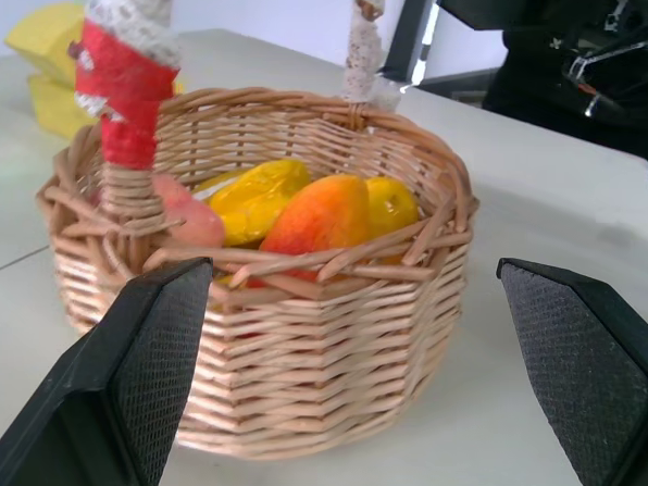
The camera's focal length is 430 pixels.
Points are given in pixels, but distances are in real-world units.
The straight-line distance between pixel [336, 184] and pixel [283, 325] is 9.4 cm.
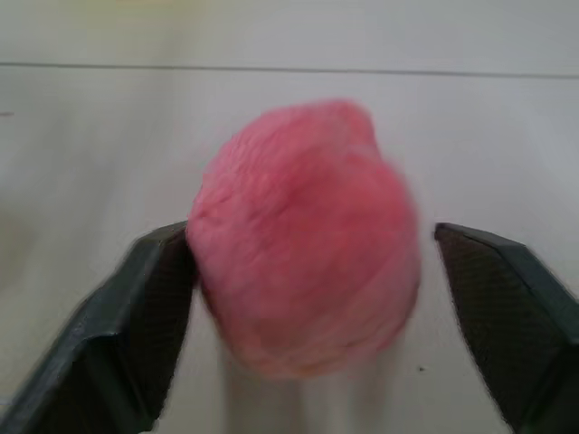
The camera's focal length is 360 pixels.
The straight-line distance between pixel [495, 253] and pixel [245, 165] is 5.5 cm.
